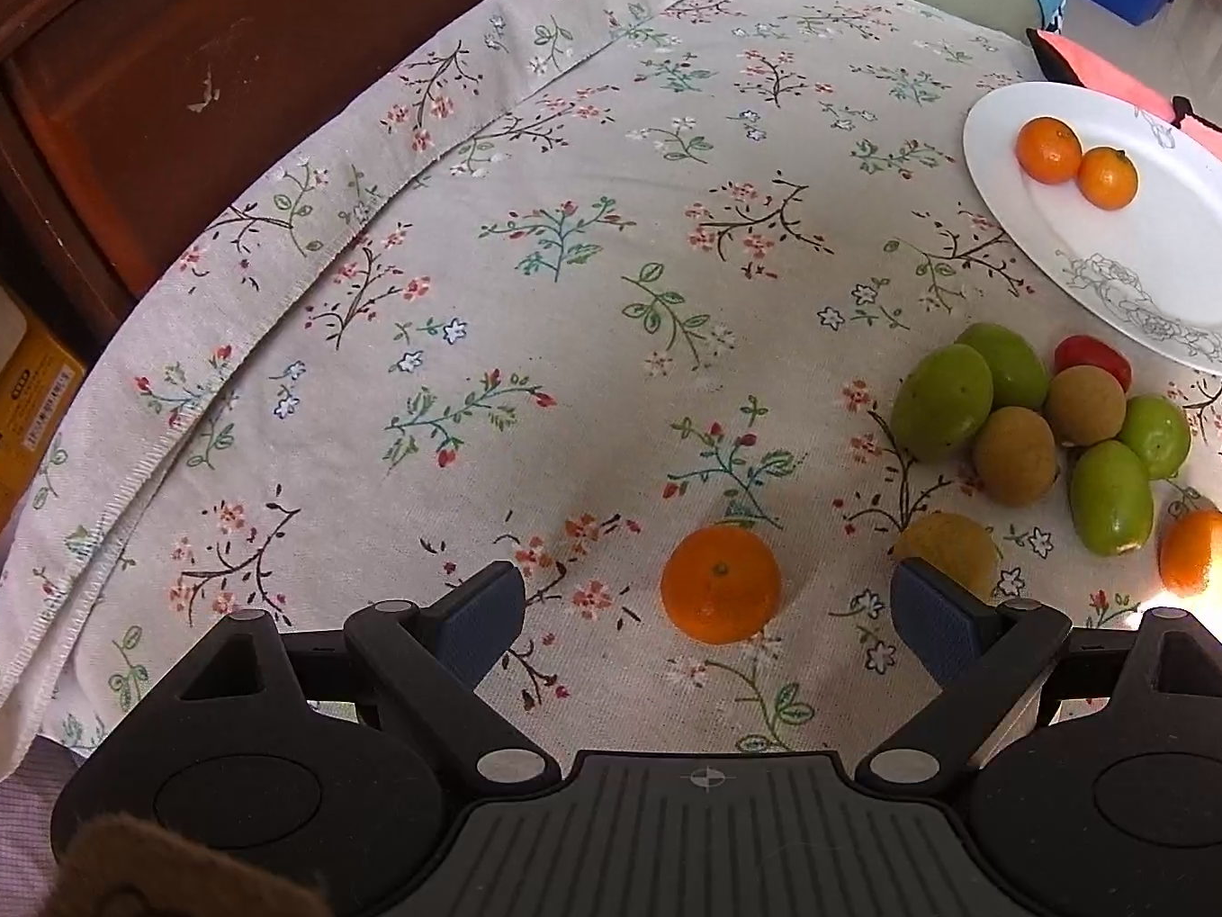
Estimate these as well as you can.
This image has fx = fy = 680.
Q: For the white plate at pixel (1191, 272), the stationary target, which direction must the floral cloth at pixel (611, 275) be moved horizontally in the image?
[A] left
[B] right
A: B
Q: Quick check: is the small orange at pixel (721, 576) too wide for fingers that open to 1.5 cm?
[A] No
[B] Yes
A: B
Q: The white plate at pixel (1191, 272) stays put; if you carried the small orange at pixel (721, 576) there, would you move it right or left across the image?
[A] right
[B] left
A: A
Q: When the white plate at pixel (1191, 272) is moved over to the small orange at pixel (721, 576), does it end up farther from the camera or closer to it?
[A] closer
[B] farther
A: A
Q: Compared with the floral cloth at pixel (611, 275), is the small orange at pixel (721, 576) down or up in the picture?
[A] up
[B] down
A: B
